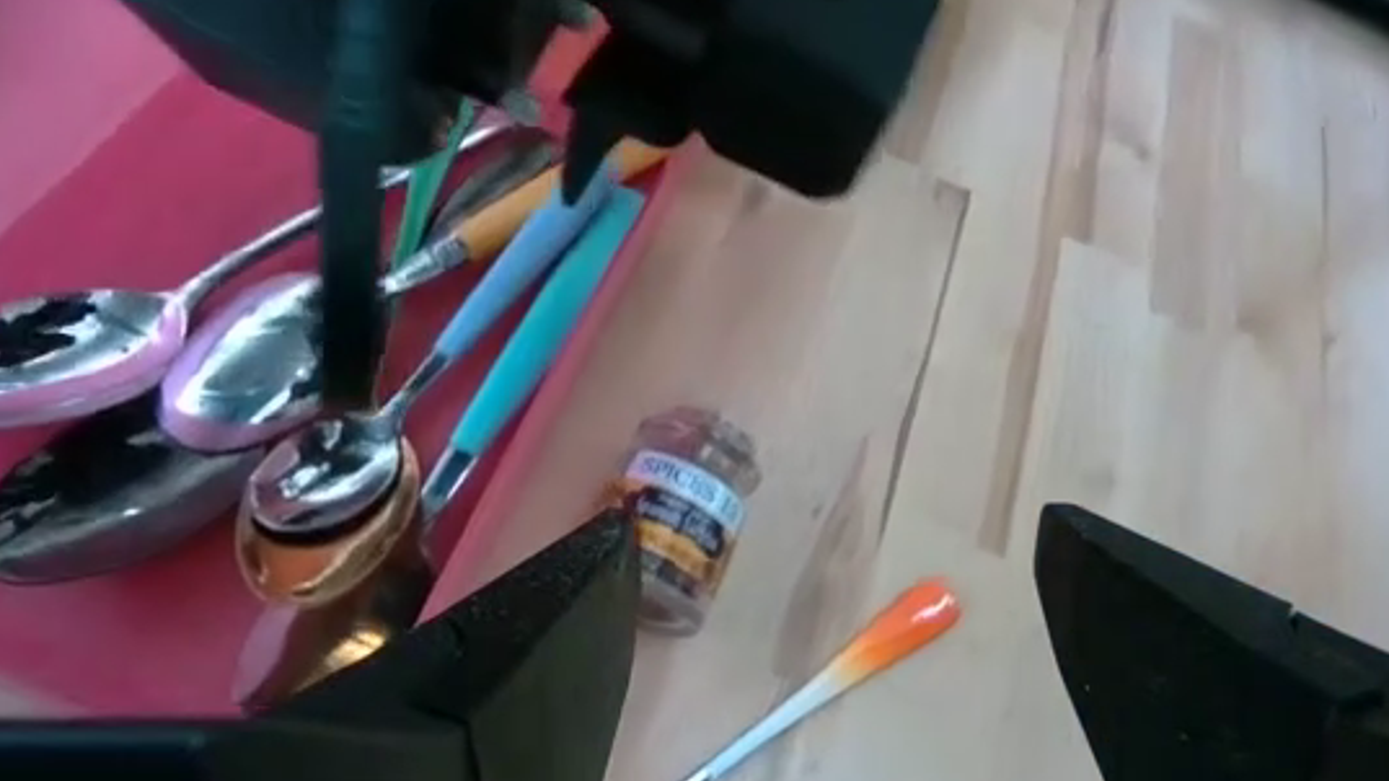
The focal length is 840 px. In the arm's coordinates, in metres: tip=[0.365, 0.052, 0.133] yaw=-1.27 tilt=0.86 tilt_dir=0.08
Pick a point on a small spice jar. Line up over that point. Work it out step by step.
Small spice jar: pixel (691, 477)
Going straight down, the gripper lands at: (674, 698)
Gap right in the picture: about -0.004 m
Gap up in the picture: about 0.051 m
Picture right, in the arm's axes = (cos(yaw), sin(yaw)) = (cos(-1.27), sin(-1.27)) = (0.296, -0.955)
Picture up, in the arm's axes = (-sin(yaw), cos(yaw)) = (0.955, 0.296)
Move = gap right * picture right + gap up * picture up = -0.004 * (0.296, -0.955) + 0.051 * (0.955, 0.296) = (0.048, 0.019) m
Target = tip + move = (0.365, 0.052) + (0.048, 0.019) = (0.413, 0.071) m
Length of the move = sqrt(0.048^2 + 0.019^2) = 0.052 m
Lined up already (within 0.02 m)? 0.052 >= 0.02, so no
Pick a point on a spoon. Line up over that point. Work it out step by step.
Spoon: pixel (65, 355)
Going straight down, the gripper lands at: (674, 698)
Gap right in the picture: about -0.165 m
Gap up in the picture: about 0.073 m
Picture right, in the arm's axes = (cos(yaw), sin(yaw)) = (cos(-1.27), sin(-1.27)) = (0.296, -0.955)
Picture up, in the arm's axes = (-sin(yaw), cos(yaw)) = (0.955, 0.296)
Move = gap right * picture right + gap up * picture up = -0.165 * (0.296, -0.955) + 0.073 * (0.955, 0.296) = (0.021, 0.179) m
Target = tip + move = (0.365, 0.052) + (0.021, 0.179) = (0.386, 0.231) m
Length of the move = sqrt(0.021^2 + 0.179^2) = 0.180 m
Lined up already (within 0.02 m)? 0.180 >= 0.02, so no
